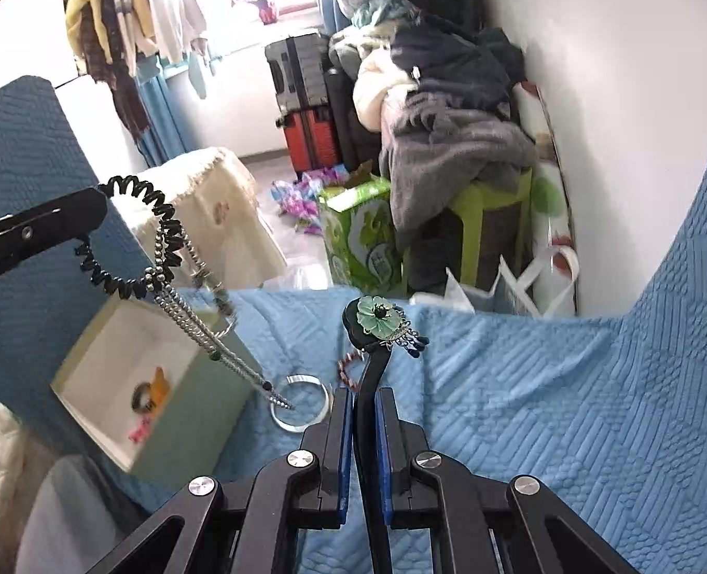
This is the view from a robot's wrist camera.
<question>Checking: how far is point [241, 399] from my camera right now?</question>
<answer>Somewhere near 0.322 m.</answer>
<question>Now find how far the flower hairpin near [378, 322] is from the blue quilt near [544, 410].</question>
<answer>Looks like 0.259 m.</answer>
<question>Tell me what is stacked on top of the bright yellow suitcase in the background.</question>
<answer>The lower suitcase is red; a grey one is on it.</answer>
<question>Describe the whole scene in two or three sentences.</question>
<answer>A gripper holds a dark hair stick with a green flower ornament above a textured blue quilt, where a silver bangle, a red beaded bracelet and an open box also lie. At the left, a black arm holds a black coil and silver beaded strands. The room behind is cluttered with hanging clothes, stacked suitcases, bags and a heap of clothing.</answer>
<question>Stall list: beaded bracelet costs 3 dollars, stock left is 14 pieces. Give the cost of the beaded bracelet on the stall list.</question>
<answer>3 dollars</answer>
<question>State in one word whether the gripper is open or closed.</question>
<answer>Closed</answer>
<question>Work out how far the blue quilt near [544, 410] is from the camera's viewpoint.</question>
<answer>It's about 0.275 m away.</answer>
